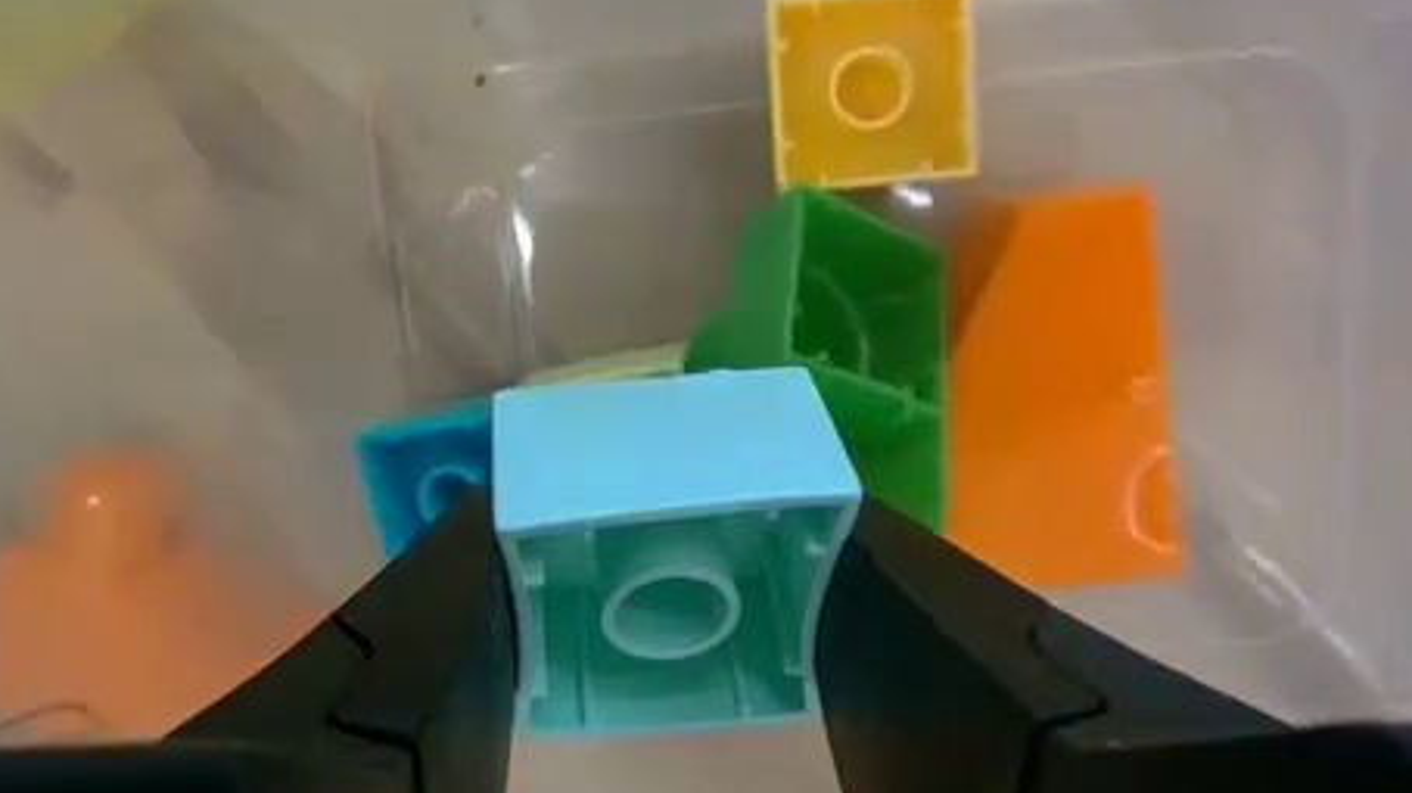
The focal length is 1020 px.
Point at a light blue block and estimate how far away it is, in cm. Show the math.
Position in the image: (673, 555)
Endpoints: (667, 378), (692, 729)
Size in pixels = sqrt((692 - 667)^2 + (729 - 378)^2) = 352 px
True size: about 3.4 cm
Depth = focal length * true size / size in pixels = 1020 * 3.4 / 352 = 9.9 cm
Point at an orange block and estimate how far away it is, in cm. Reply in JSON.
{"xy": [1055, 390], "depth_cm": 15.9}
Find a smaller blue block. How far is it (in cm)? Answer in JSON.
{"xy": [418, 474], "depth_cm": 19.2}
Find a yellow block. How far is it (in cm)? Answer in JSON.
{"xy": [872, 91], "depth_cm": 16.3}
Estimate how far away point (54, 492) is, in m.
0.210
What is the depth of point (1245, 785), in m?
0.044
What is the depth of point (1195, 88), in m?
0.177
